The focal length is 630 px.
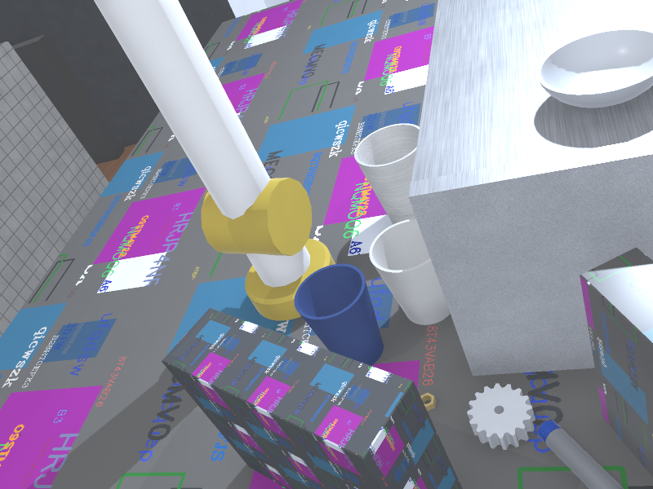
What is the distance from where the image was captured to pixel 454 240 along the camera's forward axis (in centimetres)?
45.7

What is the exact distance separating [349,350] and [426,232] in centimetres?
17.7

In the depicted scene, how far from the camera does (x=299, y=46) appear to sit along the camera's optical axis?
1312mm

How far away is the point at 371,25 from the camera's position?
125.5cm

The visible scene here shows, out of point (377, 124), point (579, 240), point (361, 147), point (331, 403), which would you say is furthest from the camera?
point (377, 124)

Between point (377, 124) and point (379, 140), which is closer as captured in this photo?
point (379, 140)

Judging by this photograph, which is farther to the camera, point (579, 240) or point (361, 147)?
point (361, 147)

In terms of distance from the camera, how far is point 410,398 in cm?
38.4

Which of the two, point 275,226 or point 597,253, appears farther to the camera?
point 275,226

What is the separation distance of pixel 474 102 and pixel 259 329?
0.244 metres

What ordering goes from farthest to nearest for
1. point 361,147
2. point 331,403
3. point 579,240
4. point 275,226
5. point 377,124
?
point 377,124 → point 361,147 → point 275,226 → point 579,240 → point 331,403

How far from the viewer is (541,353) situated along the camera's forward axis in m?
0.523

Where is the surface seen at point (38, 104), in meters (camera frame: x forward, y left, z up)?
(1.716, 0.781, 0.380)

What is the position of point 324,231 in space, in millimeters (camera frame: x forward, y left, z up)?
(801, 3, 17)

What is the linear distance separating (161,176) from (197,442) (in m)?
0.589

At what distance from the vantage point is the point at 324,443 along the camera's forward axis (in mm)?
380

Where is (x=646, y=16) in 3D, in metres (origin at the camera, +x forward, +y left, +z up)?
(0.502, -0.253, 0.181)

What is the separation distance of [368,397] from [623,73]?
28.9 centimetres

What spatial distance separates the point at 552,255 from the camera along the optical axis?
44.9 cm

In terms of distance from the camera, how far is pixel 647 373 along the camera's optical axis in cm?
36.4

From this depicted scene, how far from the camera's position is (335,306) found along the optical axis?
624 mm

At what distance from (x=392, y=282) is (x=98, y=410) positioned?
0.369 metres

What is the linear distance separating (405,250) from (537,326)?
16.8 centimetres
